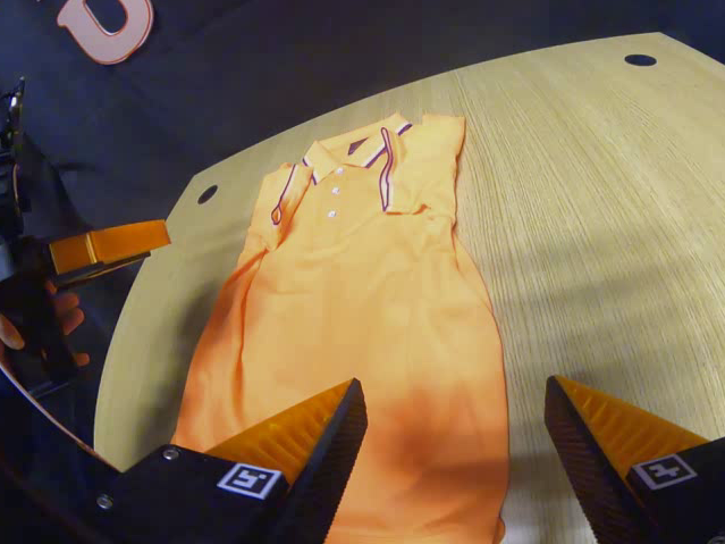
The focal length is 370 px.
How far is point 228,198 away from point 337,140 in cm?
22.7

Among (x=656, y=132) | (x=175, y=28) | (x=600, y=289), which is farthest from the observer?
(x=175, y=28)

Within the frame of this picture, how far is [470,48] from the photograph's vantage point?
49.1 cm

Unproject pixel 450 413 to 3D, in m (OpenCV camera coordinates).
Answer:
(0.053, 0.108, 0.220)

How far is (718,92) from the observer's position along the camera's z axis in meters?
0.230

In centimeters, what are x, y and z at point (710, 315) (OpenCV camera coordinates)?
(22.6, 4.3, 15.8)

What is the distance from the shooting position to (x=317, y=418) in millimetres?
124

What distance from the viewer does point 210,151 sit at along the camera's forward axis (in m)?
0.744

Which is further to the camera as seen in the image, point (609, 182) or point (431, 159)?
point (431, 159)

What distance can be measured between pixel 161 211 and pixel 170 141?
8.33 inches

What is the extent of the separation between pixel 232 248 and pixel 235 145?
1.260 feet

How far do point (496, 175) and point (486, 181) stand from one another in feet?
0.045

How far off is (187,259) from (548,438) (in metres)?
0.537

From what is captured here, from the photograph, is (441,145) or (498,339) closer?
(498,339)

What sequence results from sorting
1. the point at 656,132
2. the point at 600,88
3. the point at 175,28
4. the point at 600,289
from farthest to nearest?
the point at 175,28 → the point at 600,88 → the point at 656,132 → the point at 600,289

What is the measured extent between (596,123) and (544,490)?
405mm

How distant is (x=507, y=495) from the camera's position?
172 millimetres

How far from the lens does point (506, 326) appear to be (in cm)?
24.0

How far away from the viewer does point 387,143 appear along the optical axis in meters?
0.422

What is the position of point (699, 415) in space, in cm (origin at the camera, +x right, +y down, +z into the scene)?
(19.2, 11.0, 13.2)

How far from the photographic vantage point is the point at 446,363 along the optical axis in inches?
9.57

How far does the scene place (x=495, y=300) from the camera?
25.7cm

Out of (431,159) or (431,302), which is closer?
(431,302)
